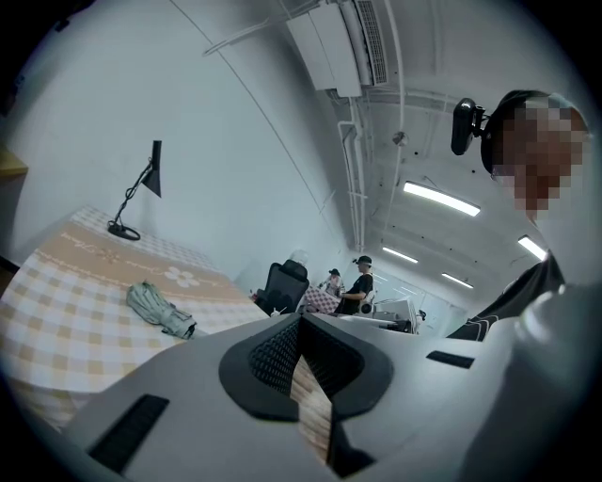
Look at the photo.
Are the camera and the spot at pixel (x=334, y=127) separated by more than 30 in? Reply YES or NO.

YES

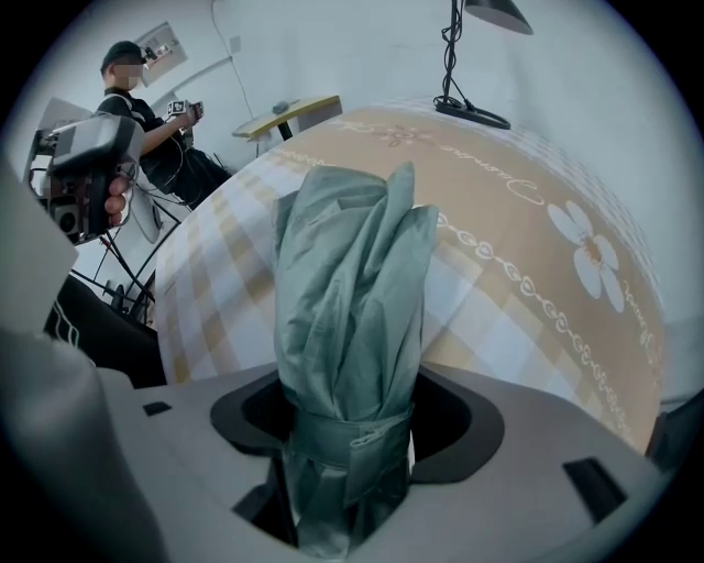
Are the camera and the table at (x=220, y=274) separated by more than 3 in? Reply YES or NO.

YES

